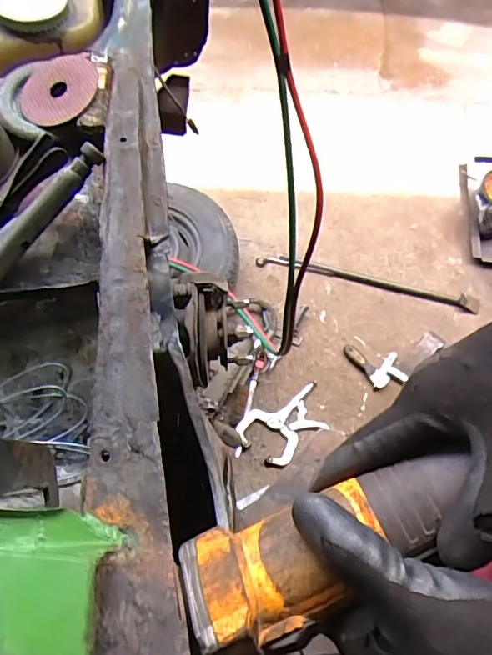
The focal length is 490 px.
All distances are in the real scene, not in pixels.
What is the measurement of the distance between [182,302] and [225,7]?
1.679m

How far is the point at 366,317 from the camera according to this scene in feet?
4.925

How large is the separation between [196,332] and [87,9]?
498 mm

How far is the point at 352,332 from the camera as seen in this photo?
148.7 cm

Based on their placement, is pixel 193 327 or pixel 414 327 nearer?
pixel 193 327

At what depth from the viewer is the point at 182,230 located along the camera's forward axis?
1.474 meters

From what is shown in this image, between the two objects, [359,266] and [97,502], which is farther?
[359,266]

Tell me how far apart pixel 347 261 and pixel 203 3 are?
94.9cm

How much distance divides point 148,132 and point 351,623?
0.375 metres

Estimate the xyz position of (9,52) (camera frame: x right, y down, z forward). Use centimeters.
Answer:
(-21.7, -25.3, 44.9)

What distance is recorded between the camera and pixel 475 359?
248mm

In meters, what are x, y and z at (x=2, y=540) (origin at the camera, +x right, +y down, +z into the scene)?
(-0.127, 0.111, 0.254)

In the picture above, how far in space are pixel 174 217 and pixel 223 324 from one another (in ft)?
2.197

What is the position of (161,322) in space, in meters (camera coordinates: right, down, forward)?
(-0.065, -0.004, 0.376)

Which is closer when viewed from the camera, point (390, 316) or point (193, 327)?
point (193, 327)

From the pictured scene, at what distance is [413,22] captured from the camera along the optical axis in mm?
2312

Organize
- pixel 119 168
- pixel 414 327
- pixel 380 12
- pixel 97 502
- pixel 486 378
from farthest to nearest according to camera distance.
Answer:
pixel 380 12 > pixel 414 327 > pixel 119 168 > pixel 97 502 > pixel 486 378

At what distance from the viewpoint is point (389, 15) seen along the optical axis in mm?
2307

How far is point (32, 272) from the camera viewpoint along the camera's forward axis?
38.9cm

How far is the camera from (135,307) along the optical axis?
0.321 m

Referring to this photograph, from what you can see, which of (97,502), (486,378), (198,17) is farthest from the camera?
(198,17)

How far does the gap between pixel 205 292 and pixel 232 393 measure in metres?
0.507

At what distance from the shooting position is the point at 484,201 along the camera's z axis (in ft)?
5.231
